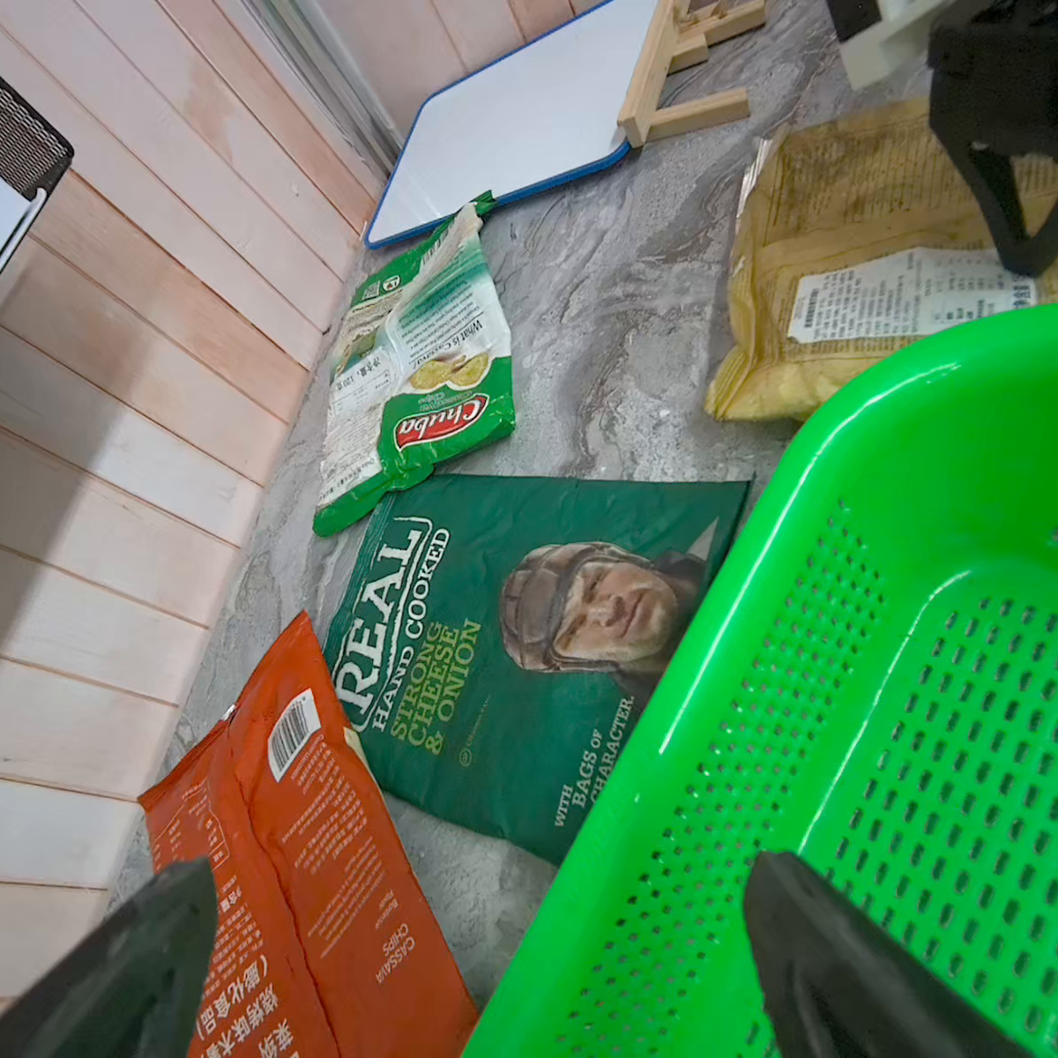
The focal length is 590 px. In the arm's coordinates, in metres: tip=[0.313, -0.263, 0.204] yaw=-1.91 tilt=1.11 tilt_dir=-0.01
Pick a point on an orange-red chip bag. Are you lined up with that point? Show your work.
Orange-red chip bag: at (333, 975)
Spot straight below the gripper: (719, 897)
Offset right in the image ≈ -0.206 m
Offset up in the image ≈ -0.028 m
Image right, in the arm's axes = (cos(yaw), sin(yaw)) = (cos(-1.91), sin(-1.91)) = (-0.333, -0.943)
Image up, in the arm's axes = (-sin(yaw), cos(yaw)) = (0.943, -0.333)
Move = offset right × image right + offset up × image up = -0.206 × (-0.333, -0.943) + (-0.028) × (0.943, -0.333) = (0.042, 0.204) m
Target = tip + move = (0.313, -0.263) + (0.042, 0.204) = (0.355, -0.059) m
Distance to move = √(0.042² + 0.204²) = 0.208 m
Lined up (within 0.02 m)? 0.208 ≥ 0.02, so no
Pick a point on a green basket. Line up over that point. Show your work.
Green basket: at (998, 689)
Spot straight below the gripper: (719, 897)
Offset right in the image ≈ 0.099 m
Offset up in the image ≈ 0.059 m
Image right, in the arm's axes = (cos(yaw), sin(yaw)) = (cos(-1.91), sin(-1.91)) = (-0.333, -0.943)
Image up, in the arm's axes = (-sin(yaw), cos(yaw)) = (0.943, -0.333)
Move = offset right × image right + offset up × image up = 0.099 × (-0.333, -0.943) + 0.059 × (0.943, -0.333) = (0.023, -0.113) m
Target = tip + move = (0.313, -0.263) + (0.023, -0.113) = (0.336, -0.376) m
Distance to move = √(0.023² + (-0.113)²) = 0.115 m
Lined up before moving (within 0.02 m)? 0.115 ≥ 0.02, so no
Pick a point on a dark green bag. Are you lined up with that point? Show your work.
Dark green bag: at (522, 600)
Spot straight below the gripper: (719, 897)
Offset right in the image ≈ -0.087 m
Offset up in the image ≈ 0.137 m
Image right, in the arm's axes = (cos(yaw), sin(yaw)) = (cos(-1.91), sin(-1.91)) = (-0.333, -0.943)
Image up, in the arm's axes = (-sin(yaw), cos(yaw)) = (0.943, -0.333)
Move = offset right × image right + offset up × image up = -0.087 × (-0.333, -0.943) + 0.137 × (0.943, -0.333) = (0.158, 0.036) m
Target = tip + move = (0.313, -0.263) + (0.158, 0.036) = (0.471, -0.227) m
Distance to move = √(0.158² + 0.036²) = 0.162 m
Lined up (within 0.02 m)? 0.162 ≥ 0.02, so no
